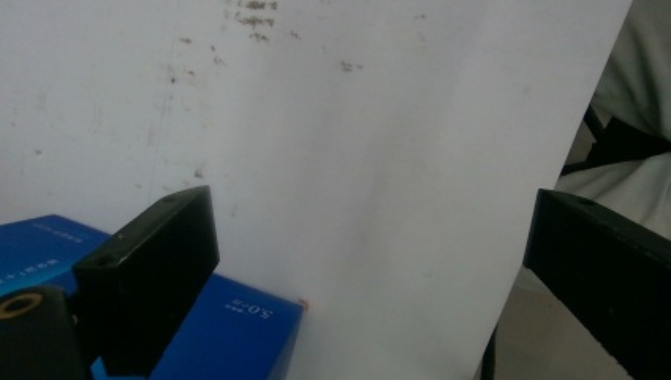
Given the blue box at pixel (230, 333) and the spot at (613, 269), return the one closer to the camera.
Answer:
That's the spot at (613, 269).
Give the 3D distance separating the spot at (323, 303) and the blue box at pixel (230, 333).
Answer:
Roughly 7.9 cm.
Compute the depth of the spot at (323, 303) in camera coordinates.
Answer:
27.8 cm or so.
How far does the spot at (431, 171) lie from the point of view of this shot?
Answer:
24.7 cm.
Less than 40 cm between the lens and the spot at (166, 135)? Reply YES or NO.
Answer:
YES
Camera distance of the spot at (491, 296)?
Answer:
Roughly 25.5 cm from the viewpoint.
